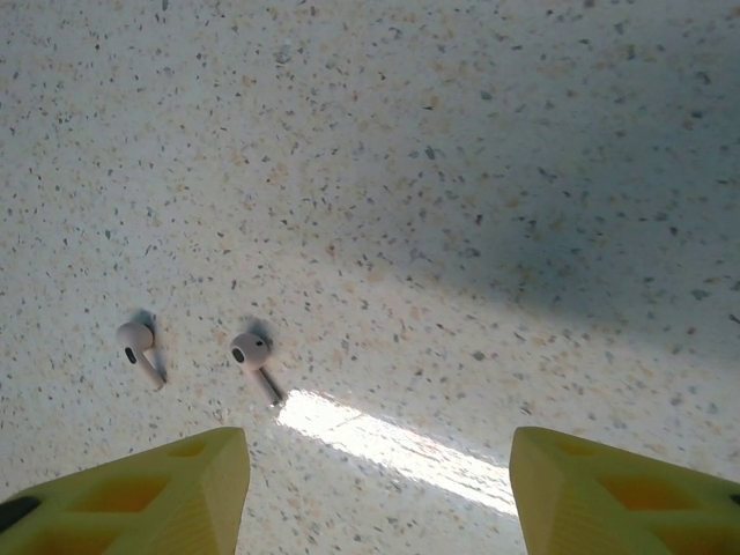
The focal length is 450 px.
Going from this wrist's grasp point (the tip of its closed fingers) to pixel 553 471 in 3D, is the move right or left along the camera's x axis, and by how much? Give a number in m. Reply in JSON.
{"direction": "right", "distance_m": 0.028}

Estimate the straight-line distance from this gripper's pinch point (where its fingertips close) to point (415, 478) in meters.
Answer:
0.09

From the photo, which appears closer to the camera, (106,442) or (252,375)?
(252,375)

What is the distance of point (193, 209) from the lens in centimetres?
19.6

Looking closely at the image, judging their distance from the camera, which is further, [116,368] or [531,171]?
[116,368]

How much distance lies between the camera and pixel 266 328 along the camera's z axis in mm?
188

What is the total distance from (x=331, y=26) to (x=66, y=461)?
24.5 centimetres

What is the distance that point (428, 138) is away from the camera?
0.531ft

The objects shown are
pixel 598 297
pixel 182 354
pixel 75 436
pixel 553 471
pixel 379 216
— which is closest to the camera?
pixel 553 471

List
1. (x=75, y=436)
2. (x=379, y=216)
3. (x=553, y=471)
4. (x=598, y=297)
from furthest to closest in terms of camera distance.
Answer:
1. (x=75, y=436)
2. (x=379, y=216)
3. (x=598, y=297)
4. (x=553, y=471)

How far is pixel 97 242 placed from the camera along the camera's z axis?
21.5 cm

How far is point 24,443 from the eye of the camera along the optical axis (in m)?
0.24

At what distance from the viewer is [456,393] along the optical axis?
16.5cm

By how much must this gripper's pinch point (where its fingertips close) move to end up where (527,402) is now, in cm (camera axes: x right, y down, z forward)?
(5.3, 0.8, 6.4)

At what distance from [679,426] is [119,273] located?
0.764 ft

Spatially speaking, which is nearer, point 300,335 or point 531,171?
point 531,171

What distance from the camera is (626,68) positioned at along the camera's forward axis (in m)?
0.14

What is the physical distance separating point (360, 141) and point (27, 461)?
0.24m

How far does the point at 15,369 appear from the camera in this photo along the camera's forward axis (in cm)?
23.9

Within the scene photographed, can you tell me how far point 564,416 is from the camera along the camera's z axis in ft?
0.51

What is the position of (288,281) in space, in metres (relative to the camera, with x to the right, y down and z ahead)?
(-0.034, 0.000, 0.184)

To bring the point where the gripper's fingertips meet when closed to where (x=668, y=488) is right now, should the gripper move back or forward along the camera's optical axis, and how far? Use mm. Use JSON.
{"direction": "back", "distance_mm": 26}

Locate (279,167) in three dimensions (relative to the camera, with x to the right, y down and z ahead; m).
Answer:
(-0.037, -0.046, 0.181)

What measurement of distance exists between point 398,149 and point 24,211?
19.7 cm

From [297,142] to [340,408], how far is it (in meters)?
0.11

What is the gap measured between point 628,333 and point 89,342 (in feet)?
0.77

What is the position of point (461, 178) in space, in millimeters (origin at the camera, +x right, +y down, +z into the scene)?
(32, -36, 159)
